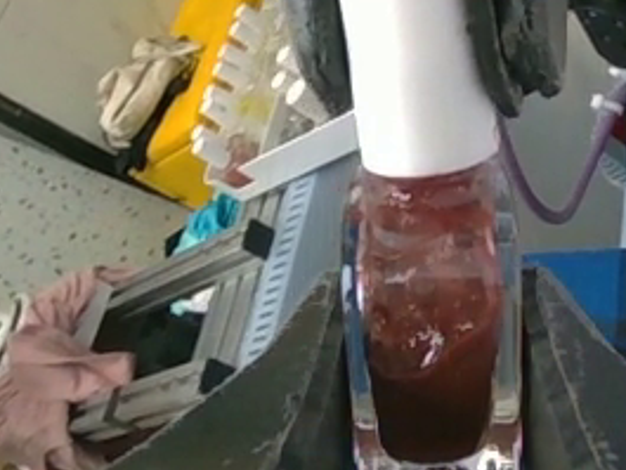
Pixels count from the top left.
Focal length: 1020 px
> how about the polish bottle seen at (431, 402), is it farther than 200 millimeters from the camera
no
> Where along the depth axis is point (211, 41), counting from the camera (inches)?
That's 101.5 inches.
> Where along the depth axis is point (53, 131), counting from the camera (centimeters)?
I'd say 267.7 centimeters.
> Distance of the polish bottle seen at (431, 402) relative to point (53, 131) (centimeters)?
That's roughly 266.1 centimeters.
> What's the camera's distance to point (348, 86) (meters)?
It's 0.116 meters away.
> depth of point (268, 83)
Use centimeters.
That's 92.7 centimeters.
